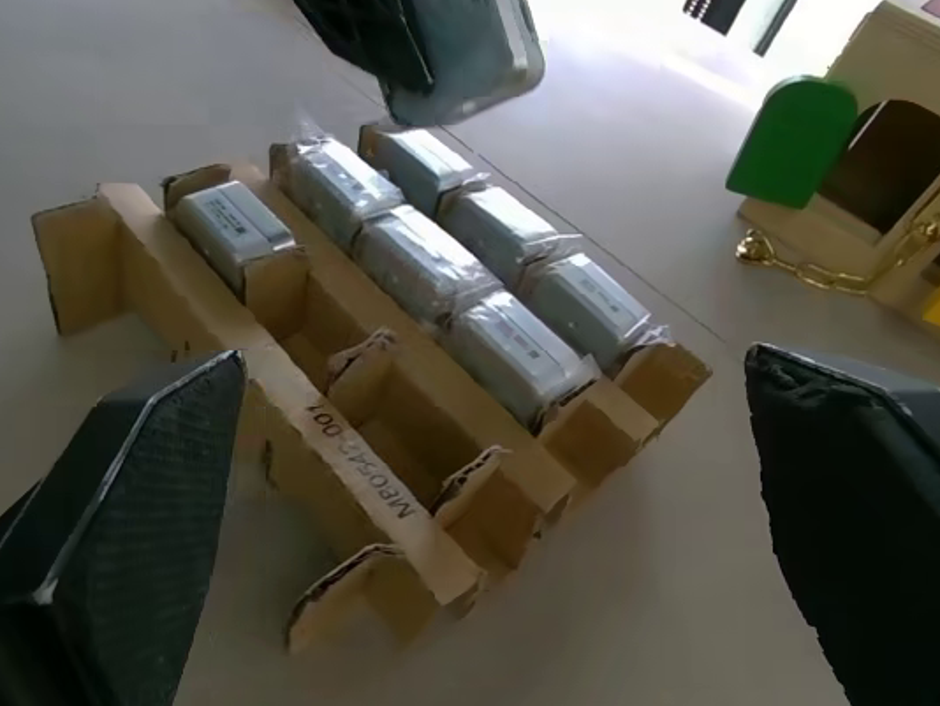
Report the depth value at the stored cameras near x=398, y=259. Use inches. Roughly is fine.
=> 10 inches
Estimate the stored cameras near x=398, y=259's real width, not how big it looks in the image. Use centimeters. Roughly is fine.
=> 3 centimeters
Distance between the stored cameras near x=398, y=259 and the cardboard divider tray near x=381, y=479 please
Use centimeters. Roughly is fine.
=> 8 centimeters
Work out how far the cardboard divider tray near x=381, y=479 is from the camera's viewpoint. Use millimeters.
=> 196 millimeters
